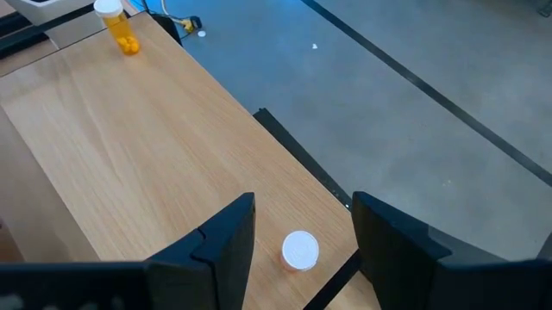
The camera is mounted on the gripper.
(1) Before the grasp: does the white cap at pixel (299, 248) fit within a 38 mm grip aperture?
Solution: yep
